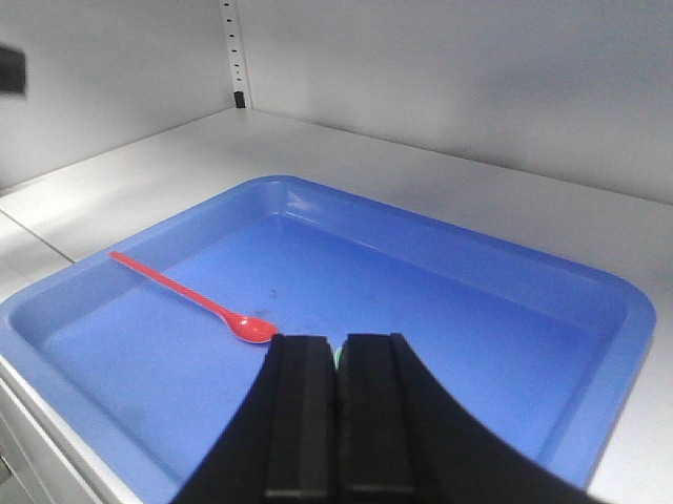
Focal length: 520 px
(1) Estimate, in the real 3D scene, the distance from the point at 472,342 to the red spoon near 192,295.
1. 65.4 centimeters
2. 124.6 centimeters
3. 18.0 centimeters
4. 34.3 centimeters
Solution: 3. 18.0 centimeters
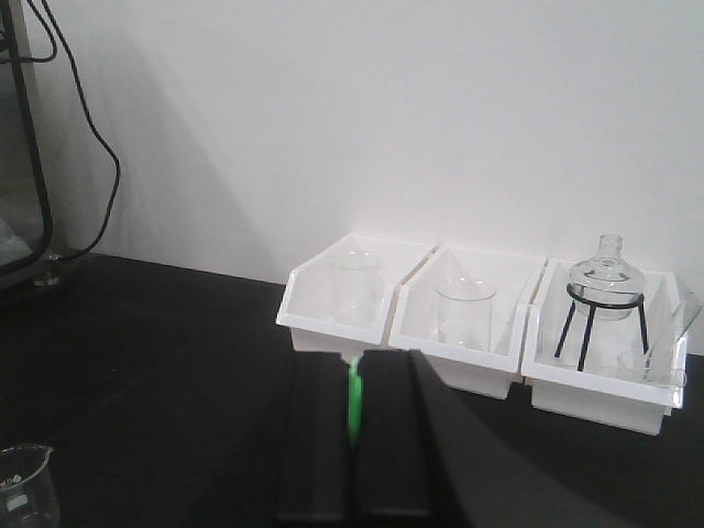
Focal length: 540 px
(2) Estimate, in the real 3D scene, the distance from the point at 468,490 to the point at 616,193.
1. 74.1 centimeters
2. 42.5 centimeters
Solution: 1. 74.1 centimeters
